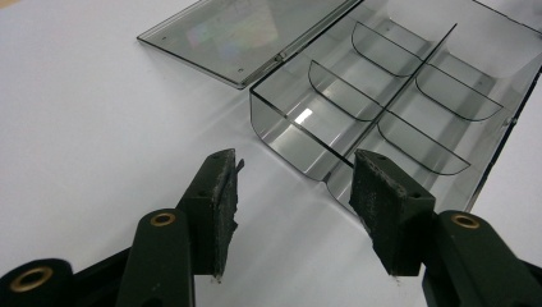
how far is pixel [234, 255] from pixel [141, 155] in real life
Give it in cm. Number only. 8.7
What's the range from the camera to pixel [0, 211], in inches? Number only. 6.2
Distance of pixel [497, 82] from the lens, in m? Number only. 0.230
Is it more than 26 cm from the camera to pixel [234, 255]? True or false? false
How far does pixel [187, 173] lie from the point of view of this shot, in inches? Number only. 6.9
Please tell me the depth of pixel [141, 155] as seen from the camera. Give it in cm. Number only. 17.8
